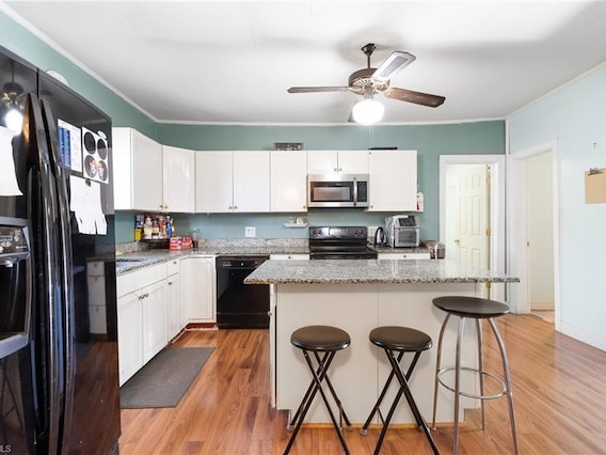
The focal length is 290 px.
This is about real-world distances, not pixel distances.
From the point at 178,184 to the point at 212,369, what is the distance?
209 centimetres

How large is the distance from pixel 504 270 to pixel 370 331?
313cm

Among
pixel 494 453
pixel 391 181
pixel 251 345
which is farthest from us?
pixel 391 181

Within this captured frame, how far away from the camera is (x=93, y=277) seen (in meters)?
1.20

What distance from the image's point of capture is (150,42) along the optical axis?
2202mm

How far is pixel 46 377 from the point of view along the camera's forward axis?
2.93 feet

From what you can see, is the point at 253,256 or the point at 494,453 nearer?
the point at 494,453

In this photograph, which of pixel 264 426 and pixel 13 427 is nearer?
pixel 13 427

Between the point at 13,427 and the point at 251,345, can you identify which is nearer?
the point at 13,427

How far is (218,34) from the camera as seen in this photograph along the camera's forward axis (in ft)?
6.93

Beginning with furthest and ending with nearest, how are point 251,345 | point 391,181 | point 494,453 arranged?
point 391,181, point 251,345, point 494,453

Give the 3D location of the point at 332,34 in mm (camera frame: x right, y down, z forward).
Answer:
(211, -1364, 2083)

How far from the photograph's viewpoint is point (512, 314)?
147 inches

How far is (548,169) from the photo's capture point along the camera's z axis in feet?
13.0

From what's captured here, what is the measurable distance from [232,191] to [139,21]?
77.4 inches

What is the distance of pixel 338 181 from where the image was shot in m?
3.60

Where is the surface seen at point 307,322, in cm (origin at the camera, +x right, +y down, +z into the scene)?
(3, 55, 171)

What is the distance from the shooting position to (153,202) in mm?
3080

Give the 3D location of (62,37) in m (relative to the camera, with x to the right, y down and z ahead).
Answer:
(-1.74, -1.37, 2.16)

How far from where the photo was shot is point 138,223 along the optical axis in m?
3.36

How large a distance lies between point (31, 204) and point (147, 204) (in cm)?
226

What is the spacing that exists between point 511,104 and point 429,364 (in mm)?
3284

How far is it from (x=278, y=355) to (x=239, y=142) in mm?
3038
